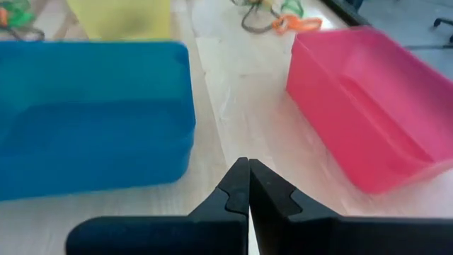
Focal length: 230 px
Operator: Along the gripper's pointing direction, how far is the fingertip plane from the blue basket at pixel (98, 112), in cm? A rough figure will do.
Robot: 14 centimetres along the approach axis.
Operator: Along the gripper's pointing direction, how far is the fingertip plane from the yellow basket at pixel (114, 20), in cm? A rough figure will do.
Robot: 24 centimetres along the approach axis.
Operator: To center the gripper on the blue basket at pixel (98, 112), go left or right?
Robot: For the blue basket at pixel (98, 112), it's left.
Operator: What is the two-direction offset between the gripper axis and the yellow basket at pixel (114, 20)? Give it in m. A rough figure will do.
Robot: You'd move 0.16 metres to the left and 0.08 metres up.
